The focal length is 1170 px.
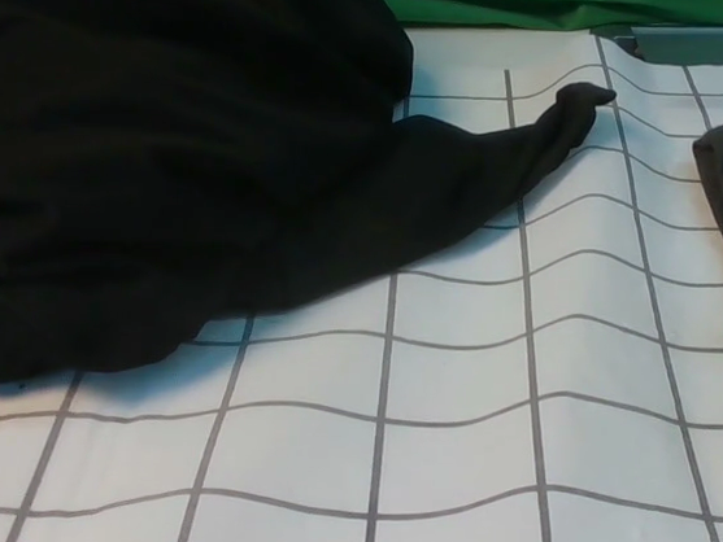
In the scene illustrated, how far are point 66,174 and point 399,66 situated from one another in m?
0.20

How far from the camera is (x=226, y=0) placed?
0.43 meters

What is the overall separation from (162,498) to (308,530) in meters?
0.04

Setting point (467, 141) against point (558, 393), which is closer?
point (558, 393)

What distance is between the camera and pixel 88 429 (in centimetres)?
35.9

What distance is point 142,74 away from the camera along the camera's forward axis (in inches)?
15.64

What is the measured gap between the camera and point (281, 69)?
0.45 metres

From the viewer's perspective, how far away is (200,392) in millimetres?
373

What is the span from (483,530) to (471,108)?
0.914ft

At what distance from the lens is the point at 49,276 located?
0.35 m

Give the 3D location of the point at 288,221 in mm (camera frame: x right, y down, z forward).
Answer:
(-25, -17, 412)

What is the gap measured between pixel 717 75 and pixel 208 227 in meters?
0.31

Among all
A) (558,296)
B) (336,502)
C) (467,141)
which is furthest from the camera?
(467,141)

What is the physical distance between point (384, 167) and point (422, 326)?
0.09 metres

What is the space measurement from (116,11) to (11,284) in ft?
0.38

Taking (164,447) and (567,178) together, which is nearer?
(164,447)

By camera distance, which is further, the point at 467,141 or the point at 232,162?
the point at 467,141

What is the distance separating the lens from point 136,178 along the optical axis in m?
0.36

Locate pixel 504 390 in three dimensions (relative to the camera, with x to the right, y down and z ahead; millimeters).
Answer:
(45, 38, 366)

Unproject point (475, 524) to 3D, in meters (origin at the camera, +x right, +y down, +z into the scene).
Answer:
(0.031, 0.070, 0.317)

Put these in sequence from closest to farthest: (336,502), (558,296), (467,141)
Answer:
1. (336,502)
2. (558,296)
3. (467,141)

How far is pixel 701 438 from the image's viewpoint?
34.6cm

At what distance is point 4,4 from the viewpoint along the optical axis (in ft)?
1.34
